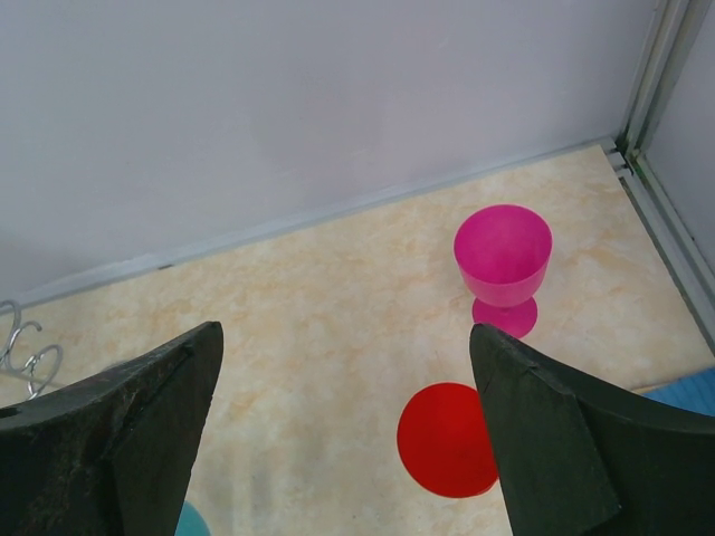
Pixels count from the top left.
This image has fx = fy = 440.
The distance between the lens and the blue cloth at pixel (690,393) is forty-two centimetres.
Measured against the claw, the blue cloth at pixel (690,393) lies right.
